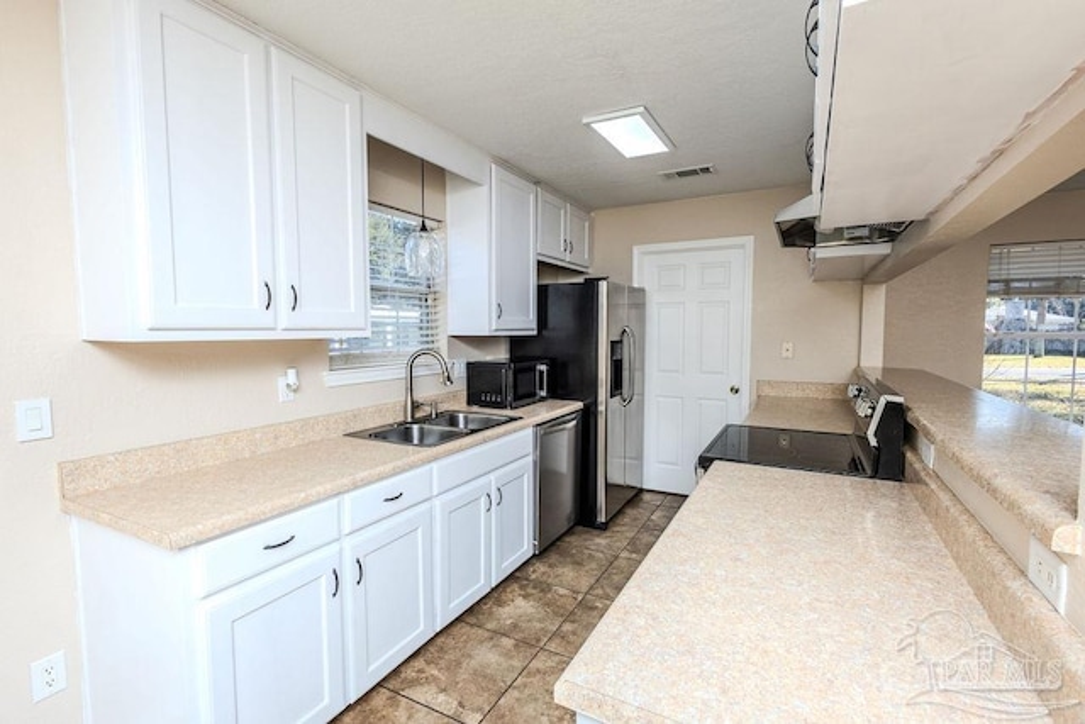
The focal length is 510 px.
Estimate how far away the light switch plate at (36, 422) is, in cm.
144.0
